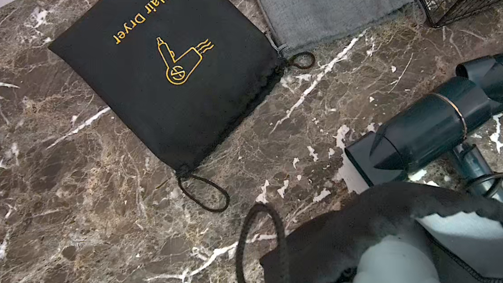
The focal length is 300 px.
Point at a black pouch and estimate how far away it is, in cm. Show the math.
Pixel: (179, 64)
Endpoints: (132, 131), (250, 22)
Size in the image = √((250 - 132)² + (131 - 22)²) = 161 px
Real size ≈ 19.8 cm
Depth = focal length · real size / size in the image = 300 · 19.8 / 161 = 36.9 cm
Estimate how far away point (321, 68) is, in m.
0.407
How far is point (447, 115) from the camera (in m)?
0.331
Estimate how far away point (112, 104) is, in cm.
37.8
